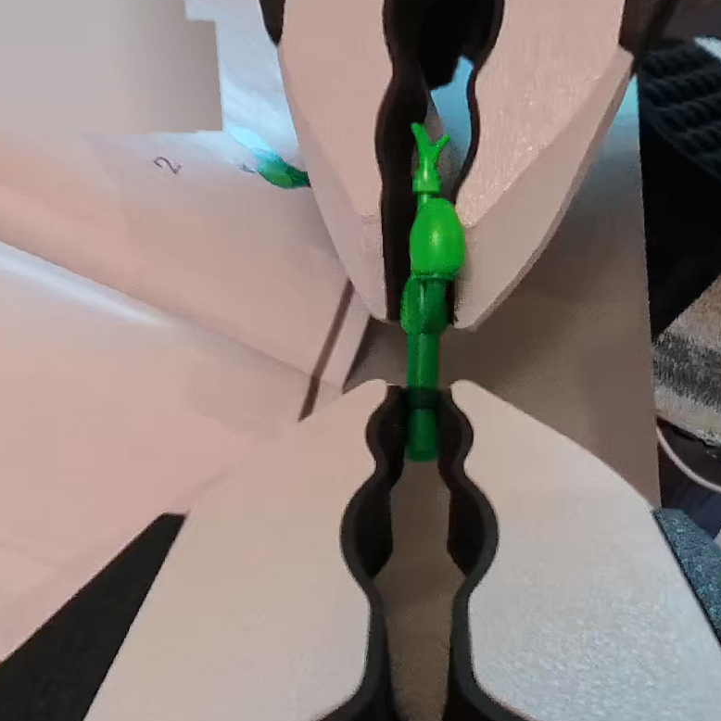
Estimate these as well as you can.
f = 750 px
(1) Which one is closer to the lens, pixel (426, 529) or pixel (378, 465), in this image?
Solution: Pixel (378, 465)
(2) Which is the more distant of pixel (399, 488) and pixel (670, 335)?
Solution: Pixel (670, 335)
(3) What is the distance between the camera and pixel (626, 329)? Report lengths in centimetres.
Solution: 22.2 cm
